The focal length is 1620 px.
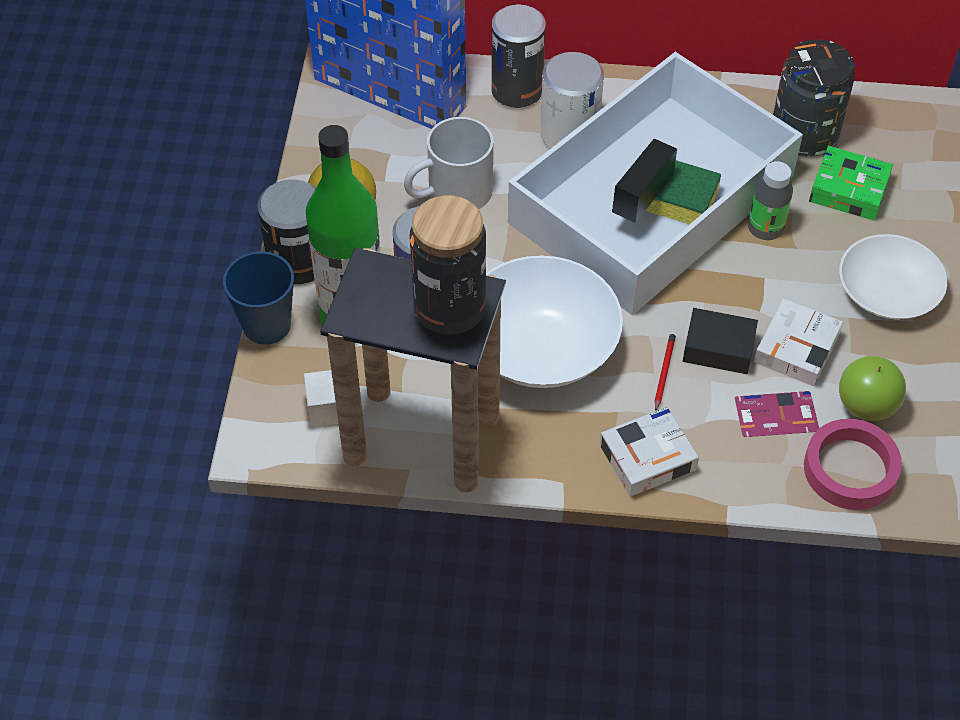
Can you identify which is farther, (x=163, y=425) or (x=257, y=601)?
(x=163, y=425)

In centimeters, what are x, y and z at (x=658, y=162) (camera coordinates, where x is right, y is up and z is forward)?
(20.9, 23.2, 190.3)

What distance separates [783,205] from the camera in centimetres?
189.6

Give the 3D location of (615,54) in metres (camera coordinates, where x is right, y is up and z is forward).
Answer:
(0.193, 0.435, 2.311)

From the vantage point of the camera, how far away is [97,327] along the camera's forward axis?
8.884 feet

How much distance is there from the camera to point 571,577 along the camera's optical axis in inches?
95.96

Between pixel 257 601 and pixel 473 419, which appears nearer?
pixel 473 419

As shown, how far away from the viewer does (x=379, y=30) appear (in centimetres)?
195.8

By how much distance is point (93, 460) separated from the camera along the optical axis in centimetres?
255.8

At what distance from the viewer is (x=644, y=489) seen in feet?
5.711

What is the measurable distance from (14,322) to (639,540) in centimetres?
110.2

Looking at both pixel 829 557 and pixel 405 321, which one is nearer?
pixel 405 321

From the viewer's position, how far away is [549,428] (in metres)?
1.791

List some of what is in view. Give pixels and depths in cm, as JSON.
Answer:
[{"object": "can", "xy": [569, 94], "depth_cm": 193.6}, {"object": "pen", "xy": [664, 370], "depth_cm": 182.6}]

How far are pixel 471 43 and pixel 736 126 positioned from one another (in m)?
0.480

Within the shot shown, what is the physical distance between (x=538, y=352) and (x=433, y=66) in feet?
1.254

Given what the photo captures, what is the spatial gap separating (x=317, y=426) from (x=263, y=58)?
1.451 meters

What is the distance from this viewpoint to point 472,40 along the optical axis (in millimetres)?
2317
